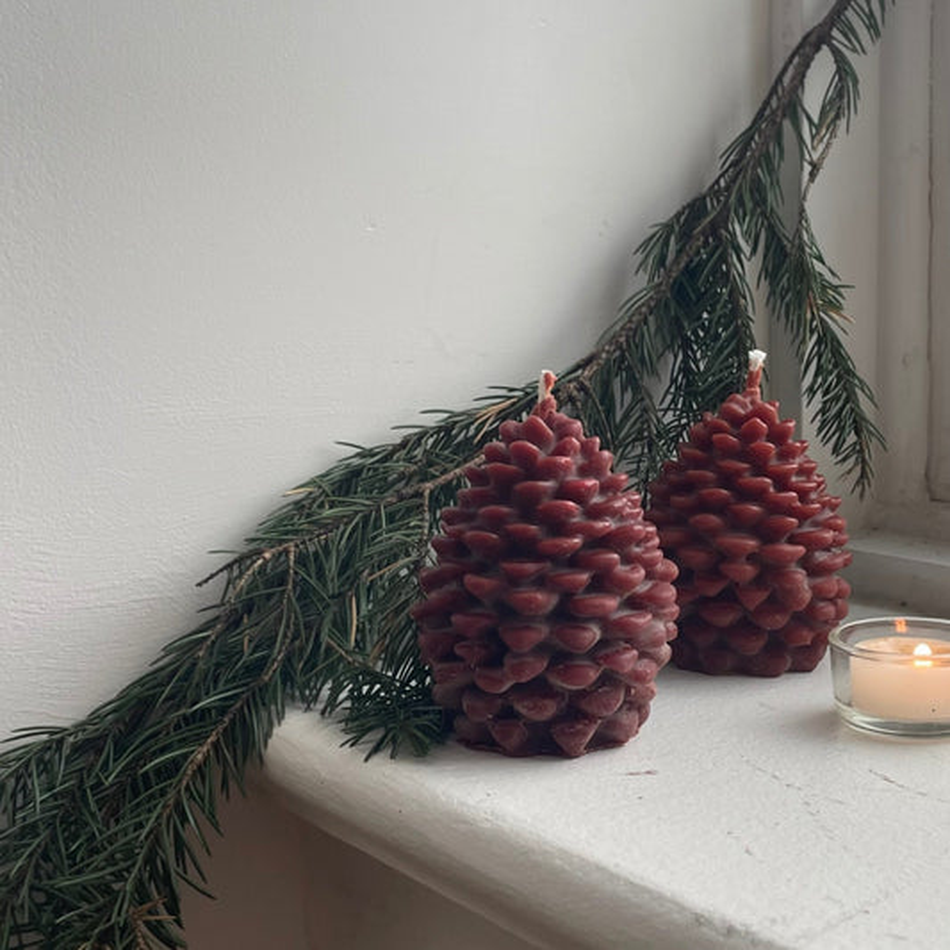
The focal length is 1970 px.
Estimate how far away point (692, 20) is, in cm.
76.7
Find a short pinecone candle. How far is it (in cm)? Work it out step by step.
Pixel: (546, 597)
Endpoints: (546, 373), (546, 751)
Apparent size = 751 - 373 = 378 px
True size ≈ 11.2 cm
Depth = focal length * true size / apparent size = 1970 * 11.2 / 378 = 58.4 cm
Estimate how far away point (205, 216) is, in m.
0.642
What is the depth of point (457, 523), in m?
0.597
